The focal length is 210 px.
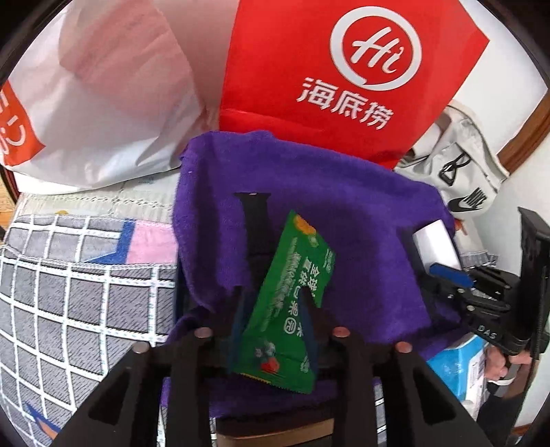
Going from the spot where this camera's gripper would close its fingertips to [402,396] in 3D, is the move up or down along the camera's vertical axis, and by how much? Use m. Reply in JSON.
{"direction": "down", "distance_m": 0.017}

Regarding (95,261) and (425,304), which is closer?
(95,261)

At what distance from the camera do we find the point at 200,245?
0.13 m

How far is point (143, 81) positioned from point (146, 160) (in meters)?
0.07

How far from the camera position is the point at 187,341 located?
71mm

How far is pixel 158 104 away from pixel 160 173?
73mm

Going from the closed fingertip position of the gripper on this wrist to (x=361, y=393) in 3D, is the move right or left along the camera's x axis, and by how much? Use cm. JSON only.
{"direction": "right", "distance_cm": 2.7}

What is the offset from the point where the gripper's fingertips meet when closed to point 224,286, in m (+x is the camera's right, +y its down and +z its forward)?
(-0.033, -0.001, 0.013)

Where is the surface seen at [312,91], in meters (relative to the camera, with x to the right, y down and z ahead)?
(0.036, -0.127, 0.147)

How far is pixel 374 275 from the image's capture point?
18.7 centimetres

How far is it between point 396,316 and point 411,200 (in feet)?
0.54

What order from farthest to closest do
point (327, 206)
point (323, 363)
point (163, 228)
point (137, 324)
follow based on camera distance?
point (327, 206)
point (163, 228)
point (137, 324)
point (323, 363)

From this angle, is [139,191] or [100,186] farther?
[139,191]

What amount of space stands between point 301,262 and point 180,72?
0.581 ft

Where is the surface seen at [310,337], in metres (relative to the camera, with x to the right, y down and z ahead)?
(0.017, 0.043, 0.084)

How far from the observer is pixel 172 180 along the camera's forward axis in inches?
6.95

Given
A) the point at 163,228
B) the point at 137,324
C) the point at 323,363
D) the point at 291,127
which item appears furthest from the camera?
the point at 291,127

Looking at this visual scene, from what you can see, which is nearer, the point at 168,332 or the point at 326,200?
the point at 168,332

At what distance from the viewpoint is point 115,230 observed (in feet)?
0.46

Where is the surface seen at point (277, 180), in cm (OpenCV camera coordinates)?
(0.6, -5.5, 19.5)

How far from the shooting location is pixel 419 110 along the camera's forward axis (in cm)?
14.8

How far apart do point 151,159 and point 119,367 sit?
0.498ft

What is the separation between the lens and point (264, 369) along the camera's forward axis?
10.8 cm

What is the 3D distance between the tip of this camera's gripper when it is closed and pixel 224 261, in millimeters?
45

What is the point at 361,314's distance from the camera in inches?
6.45

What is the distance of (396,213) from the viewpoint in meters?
0.23

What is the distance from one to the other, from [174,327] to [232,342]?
0.04 m
